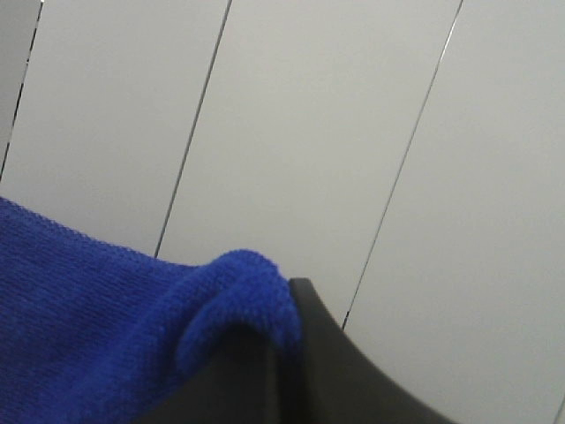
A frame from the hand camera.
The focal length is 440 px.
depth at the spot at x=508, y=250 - 60.3 cm.
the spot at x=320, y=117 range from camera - 62.3 cm.
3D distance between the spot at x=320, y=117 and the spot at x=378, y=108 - 8.1 cm.
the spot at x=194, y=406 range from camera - 6.3 cm.
